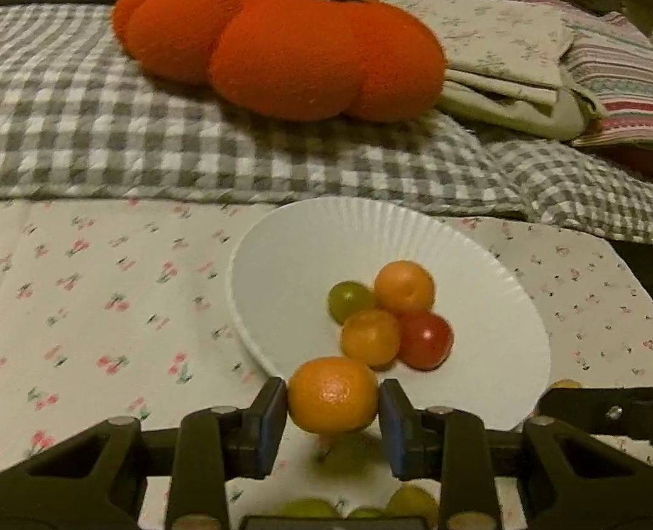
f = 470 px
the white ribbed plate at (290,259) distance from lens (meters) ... 0.313
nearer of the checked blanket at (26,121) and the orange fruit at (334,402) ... orange fruit
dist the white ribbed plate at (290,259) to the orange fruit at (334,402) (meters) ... 0.181
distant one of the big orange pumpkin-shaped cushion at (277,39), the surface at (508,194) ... surface at (508,194)
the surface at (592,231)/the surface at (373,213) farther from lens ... surface at (592,231)
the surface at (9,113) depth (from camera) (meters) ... 0.318
